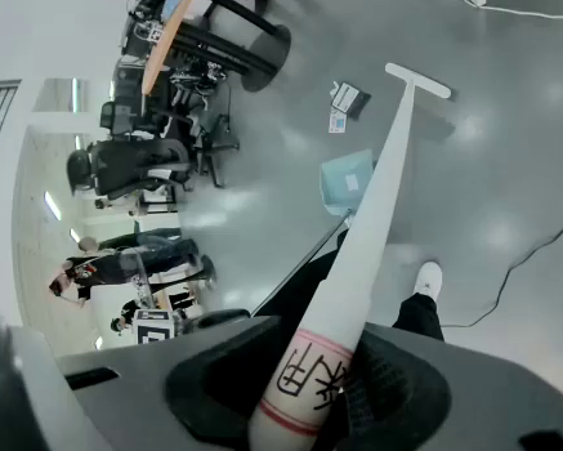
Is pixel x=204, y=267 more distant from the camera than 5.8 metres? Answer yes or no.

no

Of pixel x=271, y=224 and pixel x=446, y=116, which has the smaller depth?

pixel x=446, y=116

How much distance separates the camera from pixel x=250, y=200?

roughly 1.50 metres

